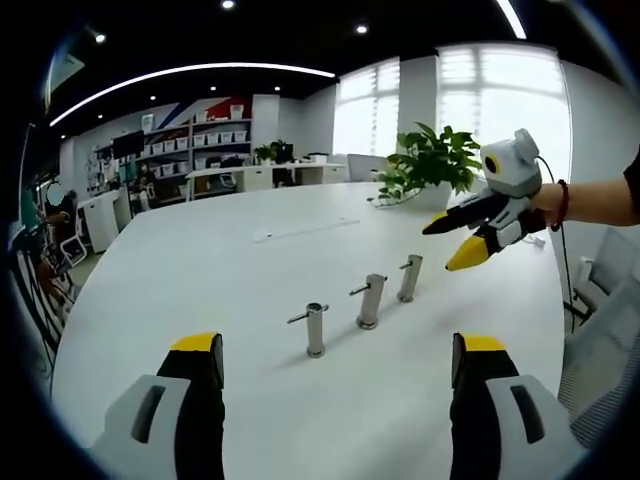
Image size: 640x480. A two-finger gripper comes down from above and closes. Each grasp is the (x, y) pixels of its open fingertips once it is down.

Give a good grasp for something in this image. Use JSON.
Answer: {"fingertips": [[344, 296], [396, 309]]}

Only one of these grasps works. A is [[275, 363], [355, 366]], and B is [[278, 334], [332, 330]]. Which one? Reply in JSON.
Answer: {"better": "B", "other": "misses"}

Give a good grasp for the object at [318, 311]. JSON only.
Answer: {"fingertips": [[294, 314], [343, 344]]}

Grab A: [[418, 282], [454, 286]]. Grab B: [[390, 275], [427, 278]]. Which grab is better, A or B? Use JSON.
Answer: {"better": "B", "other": "finger_hits_object"}

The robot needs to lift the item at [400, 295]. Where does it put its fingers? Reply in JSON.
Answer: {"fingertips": [[395, 281], [423, 273]]}

